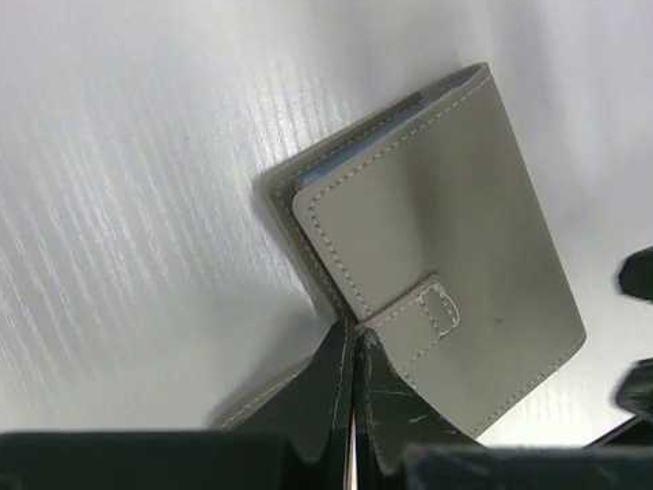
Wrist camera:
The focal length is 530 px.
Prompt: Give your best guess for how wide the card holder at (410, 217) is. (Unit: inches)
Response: about 2.8 inches

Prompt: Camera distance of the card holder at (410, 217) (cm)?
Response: about 14.7 centimetres

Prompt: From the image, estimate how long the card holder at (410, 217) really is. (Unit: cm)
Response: about 10.1 centimetres

